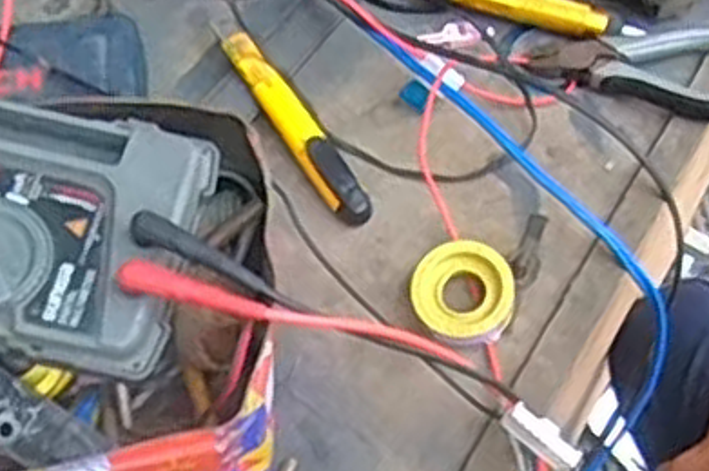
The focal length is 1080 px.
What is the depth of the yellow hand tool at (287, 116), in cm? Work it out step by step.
Edges: (232, 33), (363, 224)
Real size across the line of sight ≈ 11.9 cm
Apparent size = √((363 - 232)² + (224 - 33)²) = 232 px
Depth = focal length · real size / apparent size = 1080 · 11.9 / 232 = 55.4 cm
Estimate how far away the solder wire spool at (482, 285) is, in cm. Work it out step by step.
Edges: (407, 292), (516, 292)
Real size across the line of sight ≈ 5.0 cm
Apparent size = 516 - 407 = 109 px
Depth = focal length · real size / apparent size = 1080 · 5.0 / 109 = 49.5 cm
